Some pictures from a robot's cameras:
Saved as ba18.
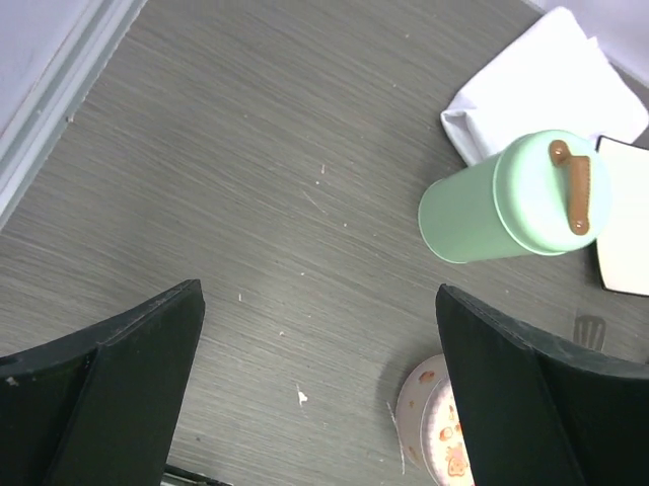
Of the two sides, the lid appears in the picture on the right.
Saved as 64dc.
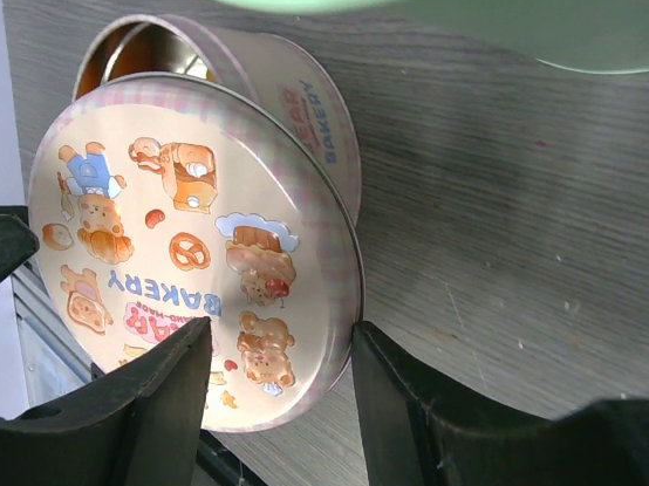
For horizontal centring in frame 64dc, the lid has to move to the right.
